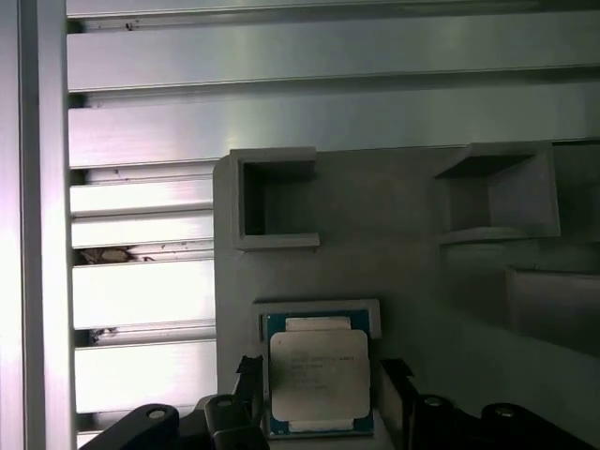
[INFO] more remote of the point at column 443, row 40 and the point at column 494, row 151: The point at column 443, row 40.
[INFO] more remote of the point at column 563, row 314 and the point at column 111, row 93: The point at column 111, row 93.
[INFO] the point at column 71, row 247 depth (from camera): 185 millimetres.
